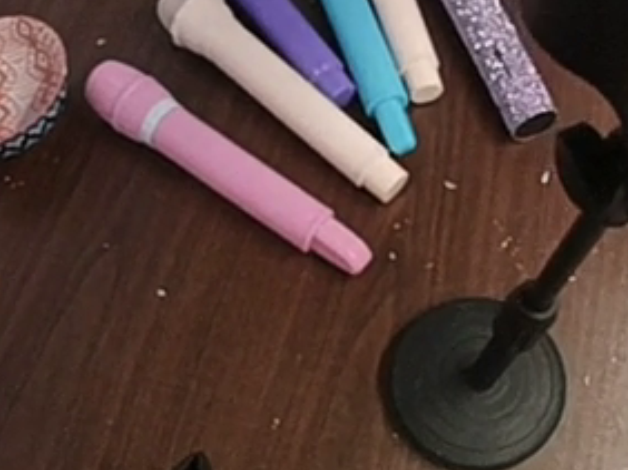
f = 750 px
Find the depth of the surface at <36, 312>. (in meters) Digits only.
0.476

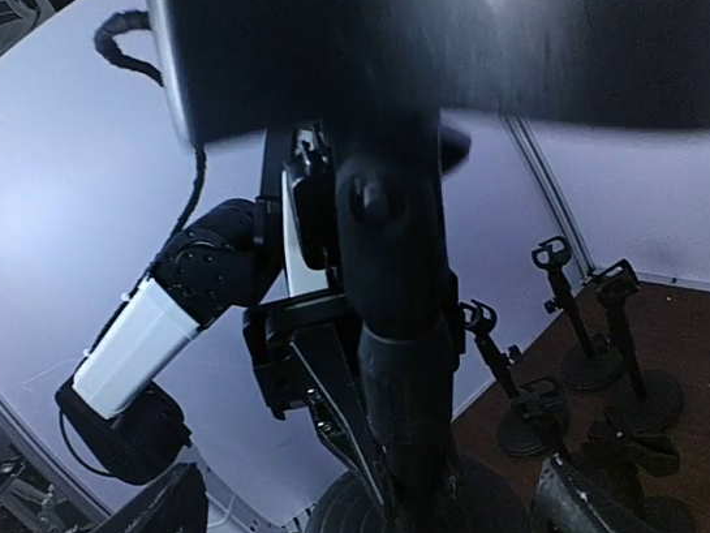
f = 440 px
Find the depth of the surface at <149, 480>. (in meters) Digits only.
0.360

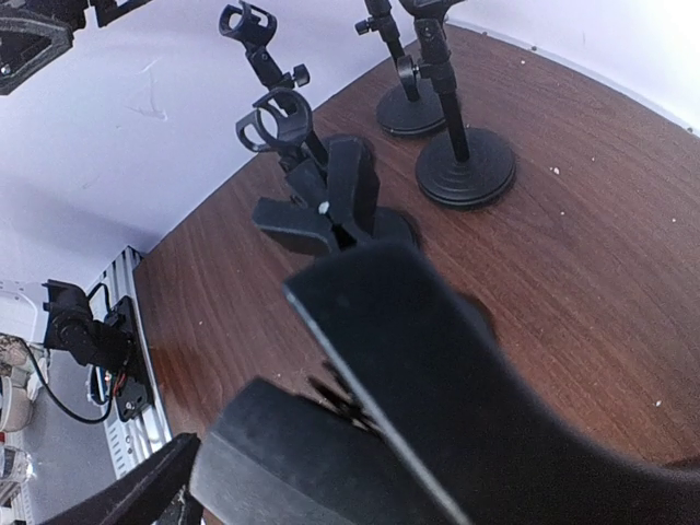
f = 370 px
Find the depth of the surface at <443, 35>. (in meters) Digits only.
0.249

